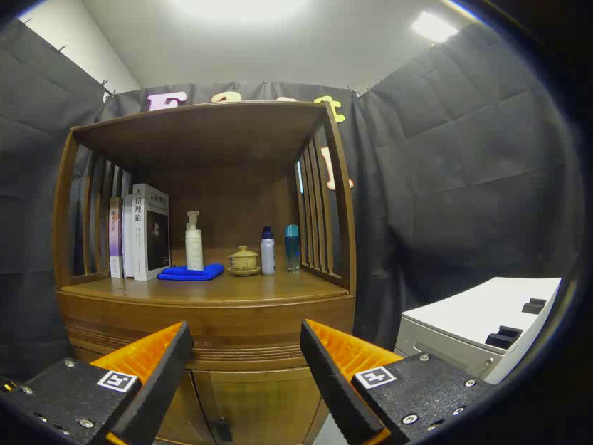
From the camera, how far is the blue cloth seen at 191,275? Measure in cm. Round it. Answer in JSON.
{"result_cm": 46}

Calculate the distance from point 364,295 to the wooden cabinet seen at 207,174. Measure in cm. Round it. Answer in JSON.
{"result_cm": 105}

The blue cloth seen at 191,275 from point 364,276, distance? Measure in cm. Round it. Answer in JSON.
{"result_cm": 99}

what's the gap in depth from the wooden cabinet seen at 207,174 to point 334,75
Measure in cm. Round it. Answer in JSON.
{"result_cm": 93}

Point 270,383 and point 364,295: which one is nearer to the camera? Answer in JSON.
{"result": "point 270,383"}

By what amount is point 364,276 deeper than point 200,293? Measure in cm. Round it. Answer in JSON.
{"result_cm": 88}

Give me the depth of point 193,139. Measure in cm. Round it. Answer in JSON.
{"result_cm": 48}

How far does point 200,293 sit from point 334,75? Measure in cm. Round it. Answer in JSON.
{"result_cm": 206}

